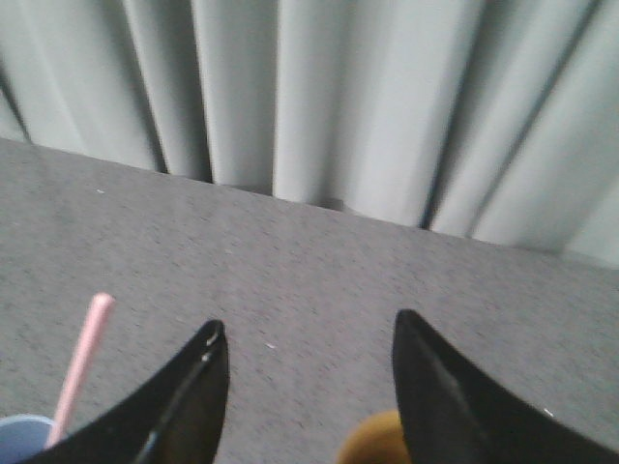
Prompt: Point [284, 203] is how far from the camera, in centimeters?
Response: Close to 58.3 cm.

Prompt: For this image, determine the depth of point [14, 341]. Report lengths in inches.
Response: Looks like 17.3 in.

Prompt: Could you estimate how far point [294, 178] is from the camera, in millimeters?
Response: Its depth is about 565 mm.

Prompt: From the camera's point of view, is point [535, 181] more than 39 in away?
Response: Nope.

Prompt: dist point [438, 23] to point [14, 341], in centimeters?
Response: Around 46.7 cm, point to point.

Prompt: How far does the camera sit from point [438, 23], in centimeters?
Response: Somewhere near 39.5 cm.

